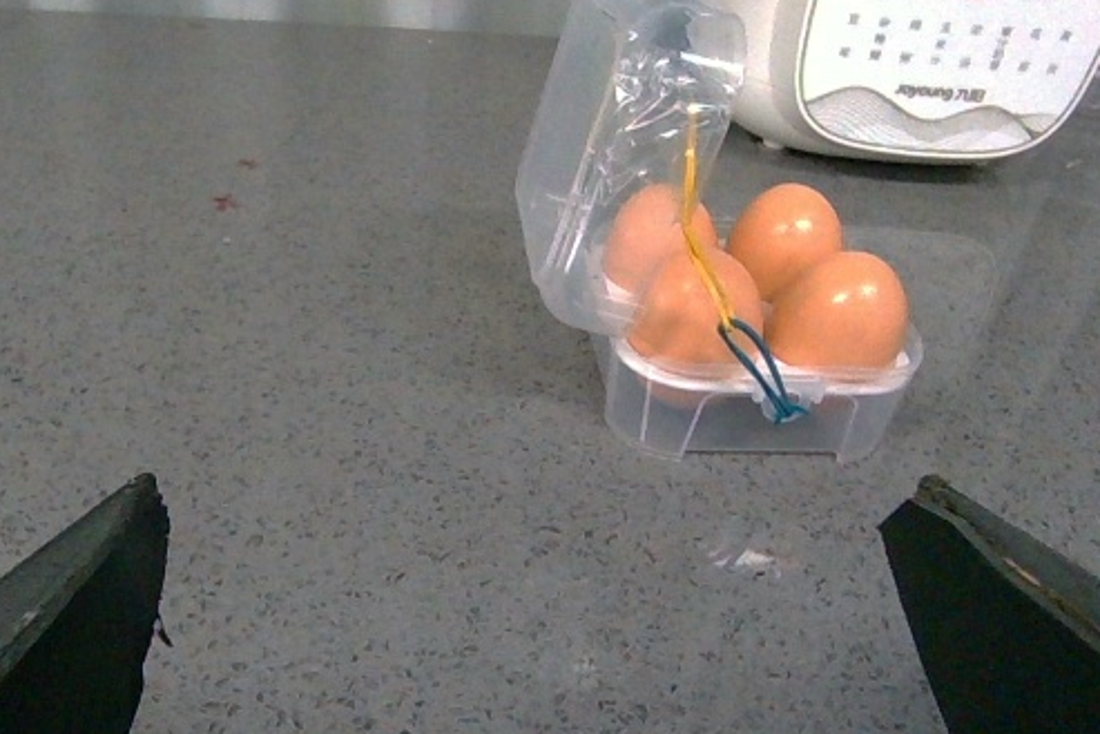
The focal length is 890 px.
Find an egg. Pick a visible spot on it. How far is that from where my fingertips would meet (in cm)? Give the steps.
Where the fingertips would meet: at (527, 509), depth ≈ 10.2 cm
Egg: at (840, 317), depth ≈ 26.1 cm
Forward = object depth - fingertip depth = 26.1 - 10.2 = 15.9 cm
Right of the fingertips ≈ 10.6 cm
Down from the fingertips ≈ -2.2 cm
Straight-line distance = sqrt(forward^2 + right^2 + down^2) = sqrt(15.9^2 + 10.6^2 + (-2.2)^2) = 19.2 cm
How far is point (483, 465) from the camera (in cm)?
27.4
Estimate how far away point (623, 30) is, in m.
0.220
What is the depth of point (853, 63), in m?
0.449
